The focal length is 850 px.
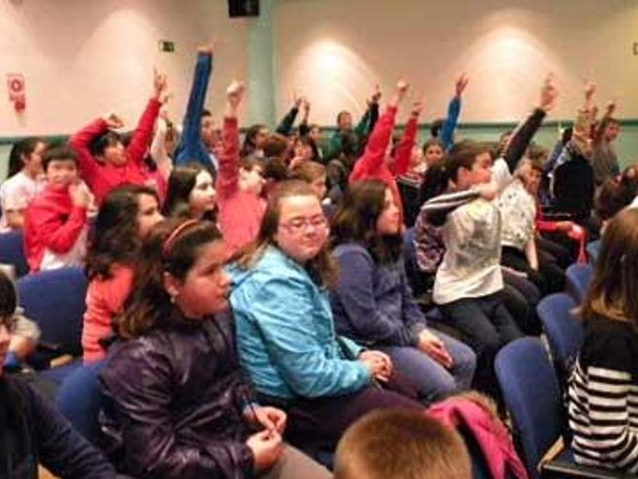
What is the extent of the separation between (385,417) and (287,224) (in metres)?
1.54

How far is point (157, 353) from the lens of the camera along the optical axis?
6.85 ft

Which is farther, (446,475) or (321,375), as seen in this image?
(321,375)

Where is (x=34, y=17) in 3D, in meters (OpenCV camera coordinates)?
(-2.83, -2.20, 8.44)

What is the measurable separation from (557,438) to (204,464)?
1.08 metres

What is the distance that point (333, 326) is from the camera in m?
2.87

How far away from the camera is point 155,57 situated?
1005 centimetres

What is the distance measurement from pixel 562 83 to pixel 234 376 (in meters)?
9.15

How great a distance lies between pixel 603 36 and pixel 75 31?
244 inches

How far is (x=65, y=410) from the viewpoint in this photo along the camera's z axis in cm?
204

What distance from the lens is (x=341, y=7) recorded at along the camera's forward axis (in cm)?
1182

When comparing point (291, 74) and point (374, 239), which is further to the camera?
point (291, 74)

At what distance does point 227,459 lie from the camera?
82.7 inches

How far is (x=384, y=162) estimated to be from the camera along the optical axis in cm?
552

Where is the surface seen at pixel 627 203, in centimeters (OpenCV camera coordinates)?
(170, -20, 465)

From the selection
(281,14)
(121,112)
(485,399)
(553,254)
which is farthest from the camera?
(281,14)

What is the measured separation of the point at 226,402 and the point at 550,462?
864 millimetres

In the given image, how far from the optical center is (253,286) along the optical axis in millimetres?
2605

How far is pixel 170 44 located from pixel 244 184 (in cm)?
618

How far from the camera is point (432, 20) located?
11322 millimetres

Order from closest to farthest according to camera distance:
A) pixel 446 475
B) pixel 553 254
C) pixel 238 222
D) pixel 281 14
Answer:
pixel 446 475 < pixel 238 222 < pixel 553 254 < pixel 281 14

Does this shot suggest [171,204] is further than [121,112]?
No

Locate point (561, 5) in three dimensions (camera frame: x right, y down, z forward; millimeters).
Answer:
(3008, -2906, 10496)
